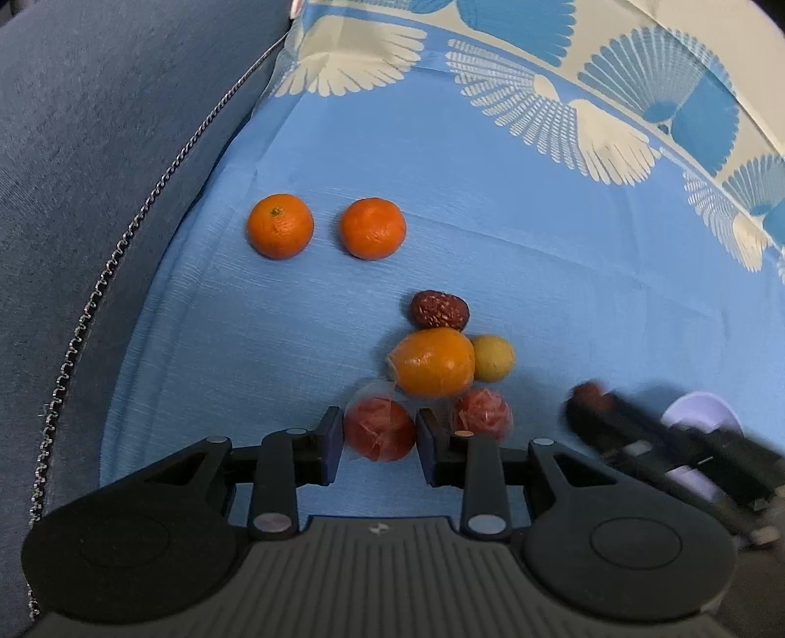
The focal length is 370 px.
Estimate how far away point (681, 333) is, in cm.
24.1
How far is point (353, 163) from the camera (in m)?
0.250
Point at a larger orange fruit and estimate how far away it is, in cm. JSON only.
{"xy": [434, 362], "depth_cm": 17.1}
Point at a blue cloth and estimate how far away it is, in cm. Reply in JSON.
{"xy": [539, 274], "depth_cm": 23.8}
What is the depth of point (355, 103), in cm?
28.1
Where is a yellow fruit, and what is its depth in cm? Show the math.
Position in the image: (493, 358)
Opposite edges: (492, 334), (496, 382)
Size in the image = √((496 − 492)² + (382 − 334)²) = 48 px
Physical size ≈ 2.6 cm
Depth = focal length × physical size ÷ size in the image = 370 × 2.6 ÷ 48 = 20.0 cm
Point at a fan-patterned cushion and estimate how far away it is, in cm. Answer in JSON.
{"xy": [613, 73], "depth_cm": 28.5}
